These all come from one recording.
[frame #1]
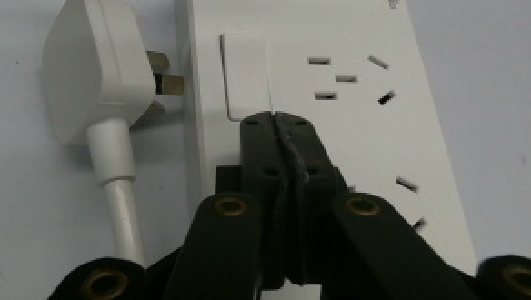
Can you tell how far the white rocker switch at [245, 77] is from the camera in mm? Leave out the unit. 123
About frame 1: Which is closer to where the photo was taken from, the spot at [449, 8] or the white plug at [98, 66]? white plug at [98, 66]
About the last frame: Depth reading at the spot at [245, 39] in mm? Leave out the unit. 127
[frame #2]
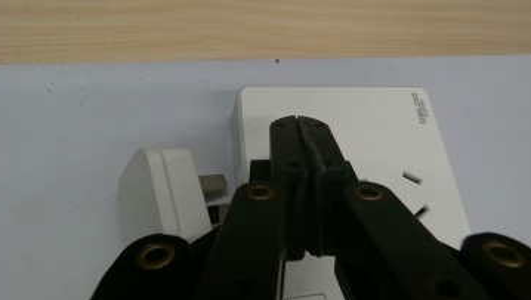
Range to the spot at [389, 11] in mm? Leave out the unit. 225
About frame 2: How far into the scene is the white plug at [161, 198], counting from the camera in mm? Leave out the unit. 95
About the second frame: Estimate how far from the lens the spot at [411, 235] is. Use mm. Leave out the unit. 60
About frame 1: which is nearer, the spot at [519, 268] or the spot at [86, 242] spot at [519, 268]
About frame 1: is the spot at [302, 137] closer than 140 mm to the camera Yes.
